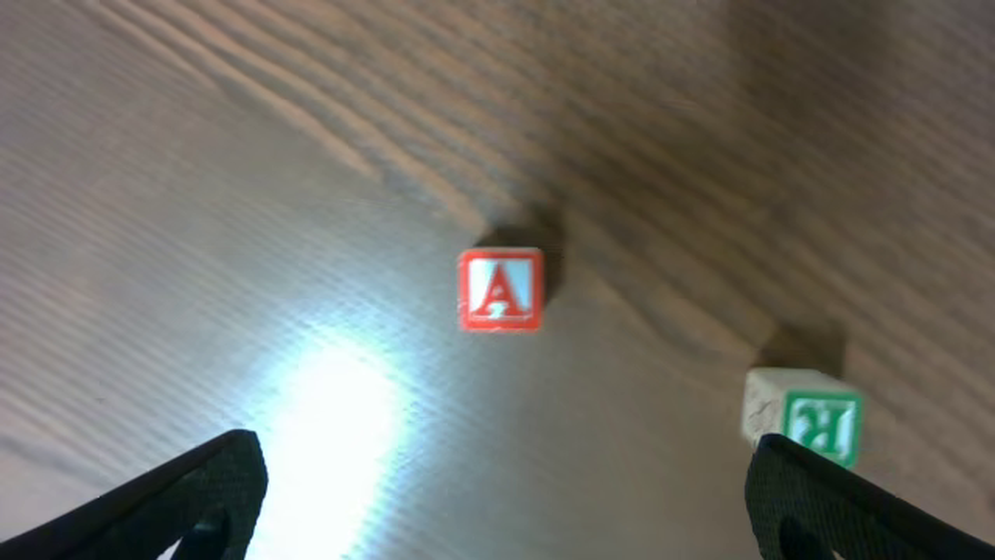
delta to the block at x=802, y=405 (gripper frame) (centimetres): right 11.3, down 5.2 and forward 7.7
